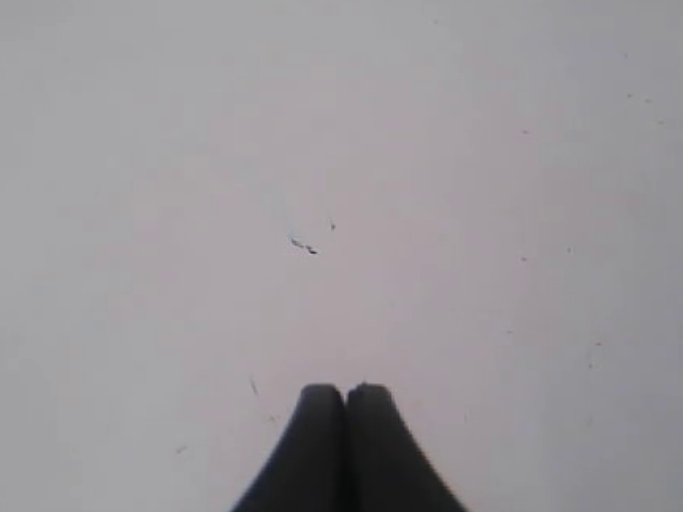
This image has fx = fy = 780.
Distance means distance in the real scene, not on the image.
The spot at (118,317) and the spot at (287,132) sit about 125 mm from each other.
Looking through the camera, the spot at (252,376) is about 317 mm away.
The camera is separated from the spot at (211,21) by 449 mm.
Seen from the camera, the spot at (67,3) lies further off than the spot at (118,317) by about 135 mm.
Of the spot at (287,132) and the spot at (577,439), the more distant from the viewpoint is the spot at (287,132).
